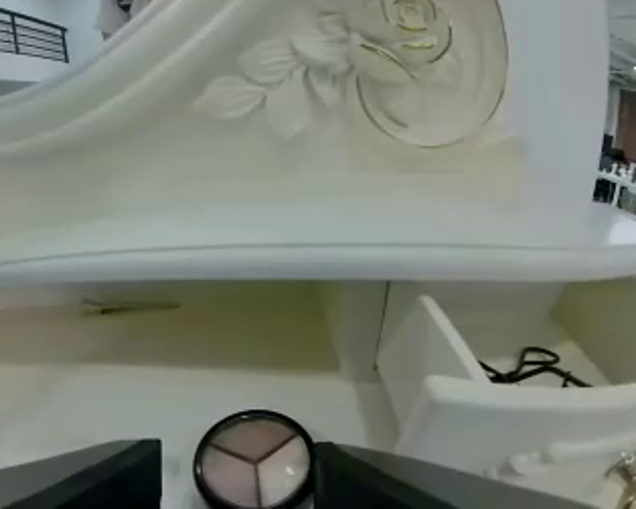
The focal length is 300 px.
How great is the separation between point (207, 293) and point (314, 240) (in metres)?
0.16

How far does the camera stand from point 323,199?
15.6 centimetres

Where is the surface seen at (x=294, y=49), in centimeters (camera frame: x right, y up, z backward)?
(-0.9, 13.0, -18.1)

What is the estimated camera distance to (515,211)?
0.473 ft

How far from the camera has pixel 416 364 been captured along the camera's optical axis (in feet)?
0.35

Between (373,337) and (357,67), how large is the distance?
16.2 cm

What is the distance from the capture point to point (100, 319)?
202mm

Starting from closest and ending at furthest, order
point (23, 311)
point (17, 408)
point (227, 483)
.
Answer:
1. point (227, 483)
2. point (17, 408)
3. point (23, 311)

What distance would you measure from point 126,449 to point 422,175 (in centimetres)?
22.6

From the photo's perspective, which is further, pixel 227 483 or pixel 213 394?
pixel 213 394

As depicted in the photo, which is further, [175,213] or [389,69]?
[389,69]

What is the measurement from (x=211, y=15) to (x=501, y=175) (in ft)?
0.72

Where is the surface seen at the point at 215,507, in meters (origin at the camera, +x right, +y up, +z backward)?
(-0.031, -0.089, -0.082)

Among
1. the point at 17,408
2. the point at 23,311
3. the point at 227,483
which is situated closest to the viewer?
the point at 227,483

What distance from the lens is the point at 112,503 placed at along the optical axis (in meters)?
0.05

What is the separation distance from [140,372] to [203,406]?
0.05 meters

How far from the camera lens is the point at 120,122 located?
17.1 centimetres

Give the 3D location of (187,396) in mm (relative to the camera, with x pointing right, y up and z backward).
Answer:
(-69, -78, -146)

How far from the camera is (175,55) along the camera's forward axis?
15.8 centimetres

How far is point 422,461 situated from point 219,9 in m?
0.23

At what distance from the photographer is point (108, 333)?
0.19 m

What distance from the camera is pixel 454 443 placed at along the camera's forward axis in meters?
0.07
